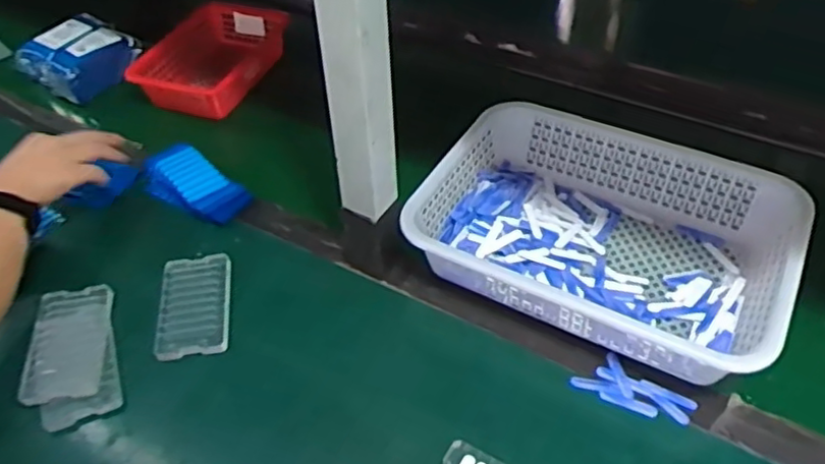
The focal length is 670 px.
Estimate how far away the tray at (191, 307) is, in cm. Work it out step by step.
Opposite edges: (191, 258), (191, 355)
Physical size ≈ 9.7 cm
Size in pixels = 355 − 258 = 97 px
Depth = focal length × physical size ÷ size in pixels = 670 × 9.7 ÷ 97 = 67.0 cm
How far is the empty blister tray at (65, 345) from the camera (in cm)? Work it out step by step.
Opposite edges: (65, 290), (40, 405)
Physical size ≈ 11.3 cm
Size in pixels = √((65 − 40)² + (405 − 290)²) = 118 px
Depth = focal length × physical size ÷ size in pixels = 670 × 11.3 ÷ 118 = 64.2 cm
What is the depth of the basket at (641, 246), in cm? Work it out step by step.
Opposite edges: (417, 187), (792, 315)
Physical size ≈ 41.6 cm
Size in pixels = √((792 − 417)² + (315 − 187)²) = 396 px
Depth = focal length × physical size ÷ size in pixels = 670 × 41.6 ÷ 396 = 70.4 cm
